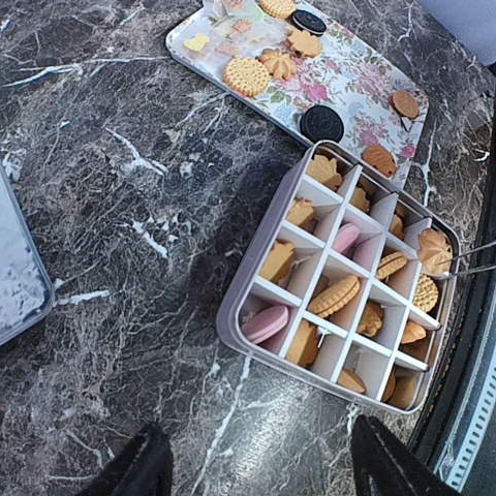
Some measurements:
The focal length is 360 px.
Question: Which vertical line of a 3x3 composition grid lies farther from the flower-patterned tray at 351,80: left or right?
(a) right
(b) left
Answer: (b) left

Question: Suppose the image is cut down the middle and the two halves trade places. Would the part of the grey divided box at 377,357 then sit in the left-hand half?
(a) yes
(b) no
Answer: (a) yes

